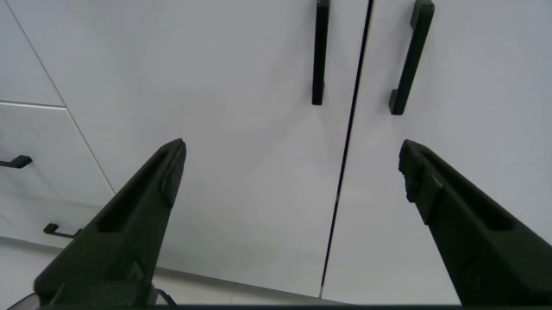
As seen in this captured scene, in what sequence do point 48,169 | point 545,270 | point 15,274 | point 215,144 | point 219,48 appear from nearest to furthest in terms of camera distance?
1. point 545,270
2. point 219,48
3. point 215,144
4. point 48,169
5. point 15,274

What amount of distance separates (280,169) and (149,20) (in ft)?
0.797

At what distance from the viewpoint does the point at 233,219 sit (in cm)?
50.7

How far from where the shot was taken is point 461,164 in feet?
1.061

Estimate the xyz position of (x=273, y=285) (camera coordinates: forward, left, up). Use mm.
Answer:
(612, 1, -288)

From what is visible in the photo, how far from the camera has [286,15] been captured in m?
0.271

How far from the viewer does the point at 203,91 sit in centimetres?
35.4

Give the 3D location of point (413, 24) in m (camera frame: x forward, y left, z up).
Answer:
(0.237, -0.118, 0.110)

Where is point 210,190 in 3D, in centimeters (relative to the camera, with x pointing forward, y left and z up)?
(47.2, 10.8, -6.2)

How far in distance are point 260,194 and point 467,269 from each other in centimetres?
37.5

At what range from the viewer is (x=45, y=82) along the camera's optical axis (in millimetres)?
396

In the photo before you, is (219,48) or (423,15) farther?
(219,48)

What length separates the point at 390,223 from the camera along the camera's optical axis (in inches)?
16.26

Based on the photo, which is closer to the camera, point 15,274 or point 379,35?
point 379,35

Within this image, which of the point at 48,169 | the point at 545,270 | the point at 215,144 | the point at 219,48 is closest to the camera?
the point at 545,270

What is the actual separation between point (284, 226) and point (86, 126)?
0.354 metres

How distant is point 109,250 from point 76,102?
43.2 centimetres

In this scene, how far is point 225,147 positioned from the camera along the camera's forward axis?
404mm

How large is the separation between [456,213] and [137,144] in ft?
1.458

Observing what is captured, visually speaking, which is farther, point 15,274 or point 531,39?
point 15,274

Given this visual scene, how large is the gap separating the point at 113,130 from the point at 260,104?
0.246 metres

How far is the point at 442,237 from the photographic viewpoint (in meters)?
0.094

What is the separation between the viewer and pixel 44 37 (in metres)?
0.349
